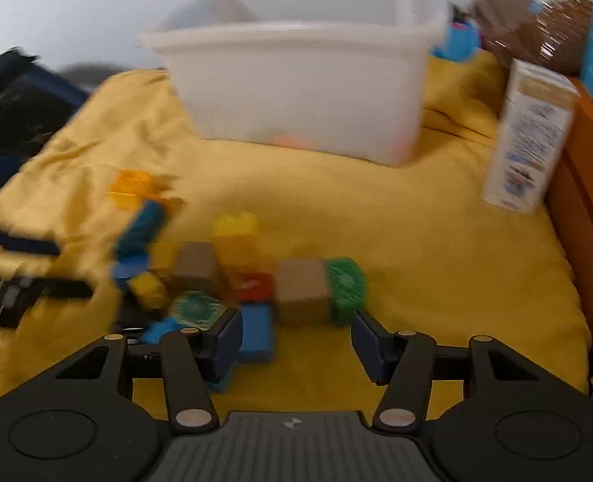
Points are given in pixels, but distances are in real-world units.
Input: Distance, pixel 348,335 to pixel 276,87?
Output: Roughly 20.3 cm in a straight line.
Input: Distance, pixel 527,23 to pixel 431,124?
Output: Roughly 16.2 cm in a straight line.
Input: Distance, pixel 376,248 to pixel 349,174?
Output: Roughly 8.7 cm in a straight line.
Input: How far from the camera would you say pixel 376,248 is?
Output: 23.3 cm or so.
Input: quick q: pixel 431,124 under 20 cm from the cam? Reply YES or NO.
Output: NO.
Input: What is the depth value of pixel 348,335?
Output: Depth: 19.4 cm.
